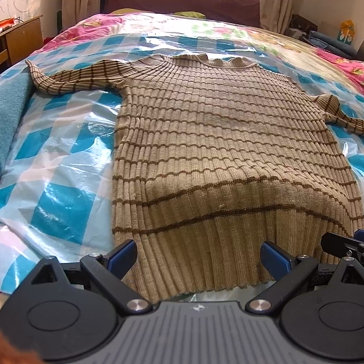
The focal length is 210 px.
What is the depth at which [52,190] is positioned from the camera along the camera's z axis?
190 mm

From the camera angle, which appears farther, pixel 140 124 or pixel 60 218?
pixel 140 124

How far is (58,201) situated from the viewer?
0.183 meters

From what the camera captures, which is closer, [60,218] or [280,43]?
[60,218]

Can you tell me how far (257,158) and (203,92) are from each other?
172mm

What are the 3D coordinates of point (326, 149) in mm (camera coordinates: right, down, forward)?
(233, -58, 276)

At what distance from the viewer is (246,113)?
0.314m

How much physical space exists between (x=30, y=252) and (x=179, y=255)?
0.137 m

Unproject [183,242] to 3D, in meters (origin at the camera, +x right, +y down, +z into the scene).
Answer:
(0.001, 0.054, 0.181)

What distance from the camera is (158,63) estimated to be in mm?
396

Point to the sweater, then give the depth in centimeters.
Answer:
(225, 145), 25.9 centimeters

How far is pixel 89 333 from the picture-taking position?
0.137 feet

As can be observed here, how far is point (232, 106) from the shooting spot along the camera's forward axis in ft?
1.054

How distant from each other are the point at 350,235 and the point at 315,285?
0.183 metres

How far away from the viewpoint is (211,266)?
0.552 ft

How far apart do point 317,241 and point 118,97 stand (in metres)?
0.345

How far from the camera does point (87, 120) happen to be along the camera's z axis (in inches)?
10.67

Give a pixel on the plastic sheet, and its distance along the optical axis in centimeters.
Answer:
(57,174), 20.6 centimeters

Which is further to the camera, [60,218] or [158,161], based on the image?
[158,161]
